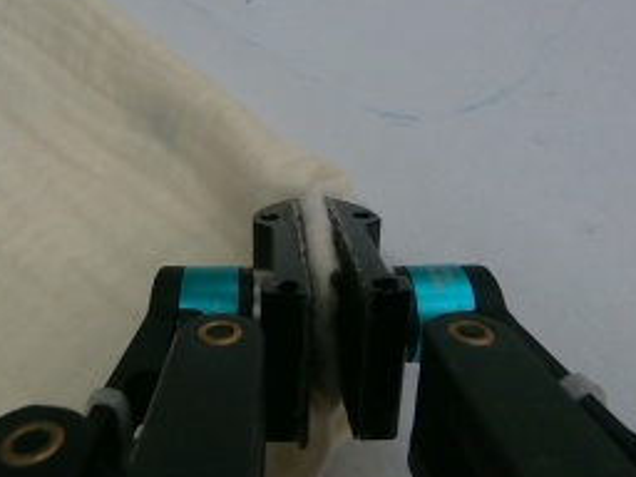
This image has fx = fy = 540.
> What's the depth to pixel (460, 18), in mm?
Approximately 155 mm.
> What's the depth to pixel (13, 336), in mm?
Approximately 106 mm.
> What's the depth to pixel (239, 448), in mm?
Approximately 53 mm.
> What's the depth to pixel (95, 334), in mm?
Approximately 107 mm.
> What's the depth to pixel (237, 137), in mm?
Approximately 117 mm.
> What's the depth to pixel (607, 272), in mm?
Approximately 123 mm.
